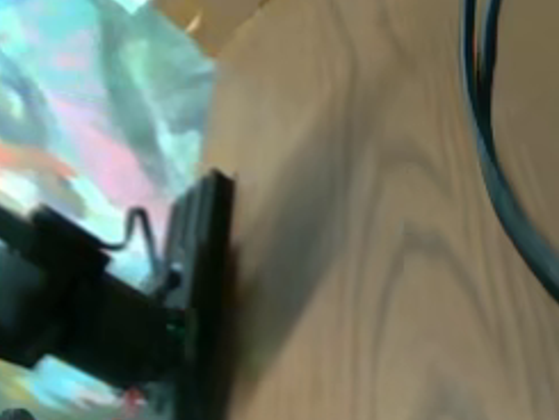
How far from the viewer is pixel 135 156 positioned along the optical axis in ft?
3.655

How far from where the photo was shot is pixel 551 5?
1.456ft

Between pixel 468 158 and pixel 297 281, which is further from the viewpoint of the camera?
pixel 297 281

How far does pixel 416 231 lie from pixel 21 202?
867 millimetres

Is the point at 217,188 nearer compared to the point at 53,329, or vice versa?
the point at 53,329

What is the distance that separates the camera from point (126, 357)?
484 mm

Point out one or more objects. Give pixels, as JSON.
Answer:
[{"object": "black cable", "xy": [523, 231]}]

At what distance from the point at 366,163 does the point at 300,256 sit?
0.258 feet

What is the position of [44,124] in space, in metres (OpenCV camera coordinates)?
(-0.316, -0.118, 1.080)

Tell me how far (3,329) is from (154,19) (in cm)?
62.8

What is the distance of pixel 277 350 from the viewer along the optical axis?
0.463 meters

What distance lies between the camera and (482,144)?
0.410 meters

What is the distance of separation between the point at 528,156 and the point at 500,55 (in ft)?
0.342

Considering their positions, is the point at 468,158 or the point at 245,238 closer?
the point at 468,158

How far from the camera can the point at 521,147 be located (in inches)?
15.25

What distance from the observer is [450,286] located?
0.368 metres

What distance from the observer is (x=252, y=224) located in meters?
0.596

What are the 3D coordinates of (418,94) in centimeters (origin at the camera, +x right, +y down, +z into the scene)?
(9.8, -8.0, 50.9)
